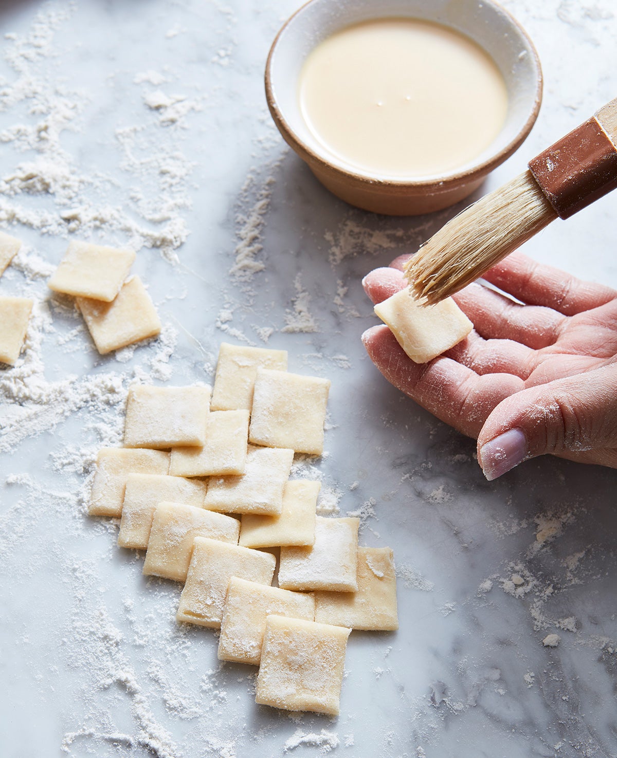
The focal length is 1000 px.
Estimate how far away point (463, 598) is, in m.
0.327
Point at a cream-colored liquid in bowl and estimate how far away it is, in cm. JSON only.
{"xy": [402, 97], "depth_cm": 36.3}
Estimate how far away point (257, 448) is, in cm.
34.3
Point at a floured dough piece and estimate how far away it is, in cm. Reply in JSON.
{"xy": [423, 325], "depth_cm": 33.2}
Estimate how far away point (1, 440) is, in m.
0.346
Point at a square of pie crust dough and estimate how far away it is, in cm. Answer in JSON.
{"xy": [302, 665], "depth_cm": 31.0}
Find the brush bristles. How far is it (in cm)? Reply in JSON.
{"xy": [477, 239], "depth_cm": 30.4}
